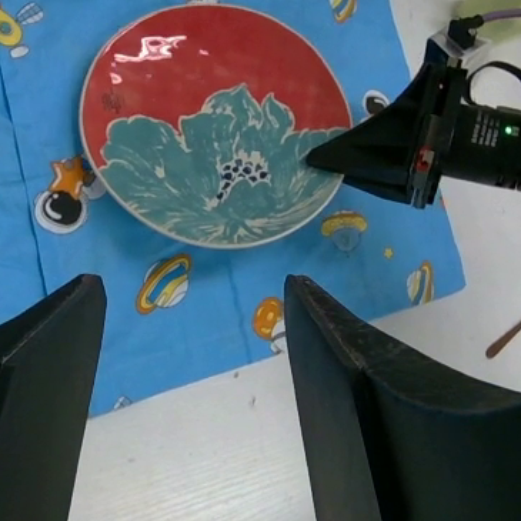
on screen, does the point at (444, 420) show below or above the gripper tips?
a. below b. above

a. below

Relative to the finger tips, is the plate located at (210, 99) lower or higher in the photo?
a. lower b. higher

b. higher

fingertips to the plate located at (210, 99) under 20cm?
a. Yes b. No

b. No

